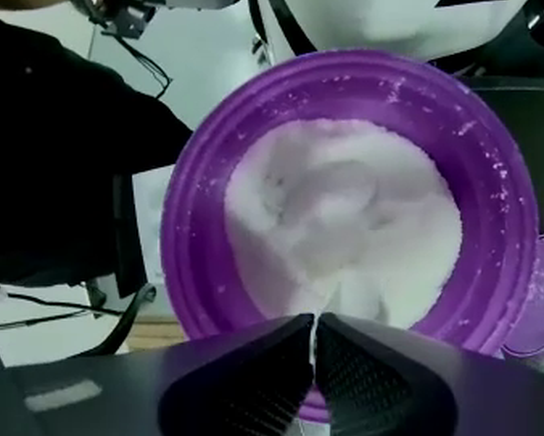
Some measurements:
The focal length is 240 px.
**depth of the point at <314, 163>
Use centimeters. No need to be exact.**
Around 14 cm.

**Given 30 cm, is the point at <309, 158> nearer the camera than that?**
Yes.

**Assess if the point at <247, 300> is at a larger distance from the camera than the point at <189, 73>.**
No.

